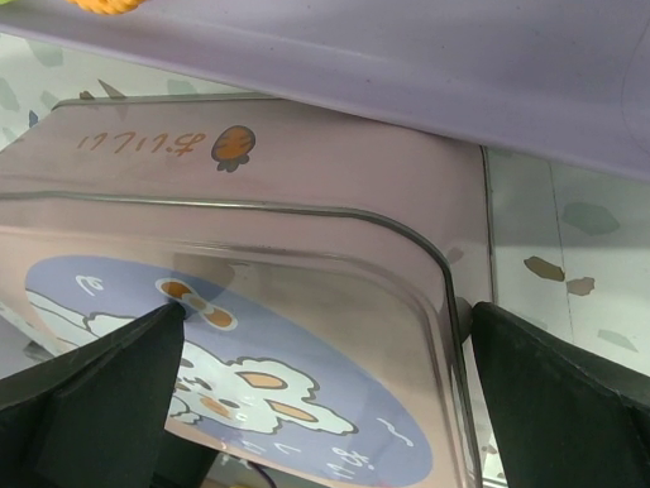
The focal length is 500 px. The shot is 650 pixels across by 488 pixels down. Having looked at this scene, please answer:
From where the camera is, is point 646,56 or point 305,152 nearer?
point 646,56

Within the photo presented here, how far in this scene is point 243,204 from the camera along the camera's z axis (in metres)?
0.117

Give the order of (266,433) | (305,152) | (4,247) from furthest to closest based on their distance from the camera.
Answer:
(266,433) → (4,247) → (305,152)

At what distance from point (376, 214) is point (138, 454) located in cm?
7.7

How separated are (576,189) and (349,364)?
3.03 inches

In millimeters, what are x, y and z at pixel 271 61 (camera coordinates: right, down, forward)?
(-15, -51, 140)

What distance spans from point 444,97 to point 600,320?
0.323 ft

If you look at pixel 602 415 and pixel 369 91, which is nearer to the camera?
pixel 602 415

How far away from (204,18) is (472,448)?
15.0 centimetres

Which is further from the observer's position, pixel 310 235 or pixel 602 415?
pixel 310 235

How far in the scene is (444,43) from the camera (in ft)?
0.379

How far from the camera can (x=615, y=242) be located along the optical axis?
5.52 inches

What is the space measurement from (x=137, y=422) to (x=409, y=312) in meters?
0.066

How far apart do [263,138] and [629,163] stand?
91 mm

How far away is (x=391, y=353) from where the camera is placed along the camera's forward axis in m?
0.121

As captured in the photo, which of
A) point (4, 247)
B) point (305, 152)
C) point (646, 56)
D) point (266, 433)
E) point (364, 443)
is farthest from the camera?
point (266, 433)

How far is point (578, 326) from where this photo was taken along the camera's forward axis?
173mm

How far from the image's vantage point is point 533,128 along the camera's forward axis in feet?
0.398

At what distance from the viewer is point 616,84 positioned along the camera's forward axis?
10.6 centimetres

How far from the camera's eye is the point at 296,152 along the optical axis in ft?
0.416

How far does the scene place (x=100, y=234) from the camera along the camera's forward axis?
12.8 cm

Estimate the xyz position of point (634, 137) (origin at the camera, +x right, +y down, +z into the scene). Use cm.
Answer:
(7.1, -2.4, 11.2)

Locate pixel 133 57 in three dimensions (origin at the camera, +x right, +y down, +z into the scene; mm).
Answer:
(-56, -55, 147)
